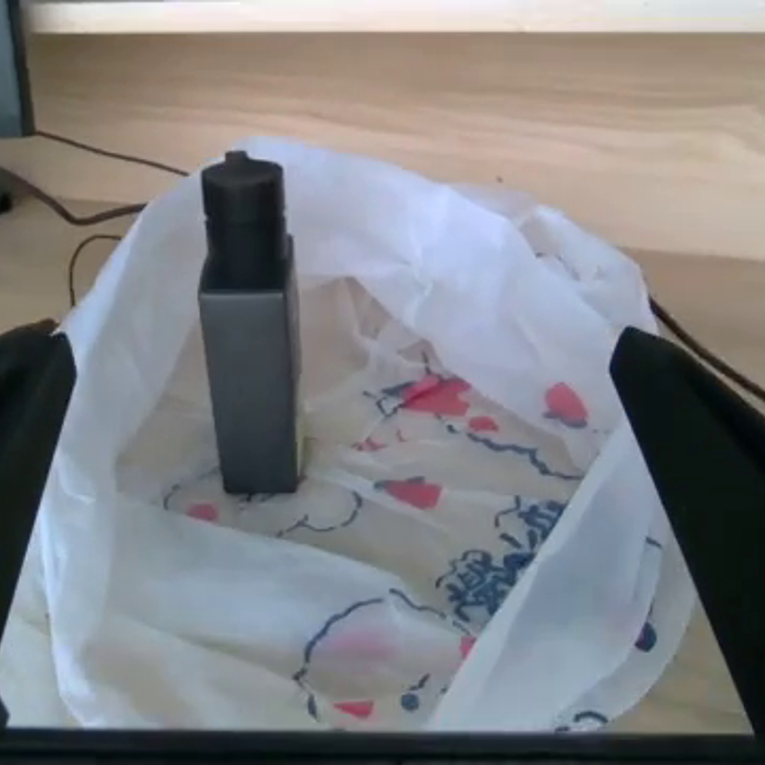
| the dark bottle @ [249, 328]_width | 36 millimetres |
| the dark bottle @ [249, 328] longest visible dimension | 147 millimetres |
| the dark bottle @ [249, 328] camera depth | 269 millimetres |
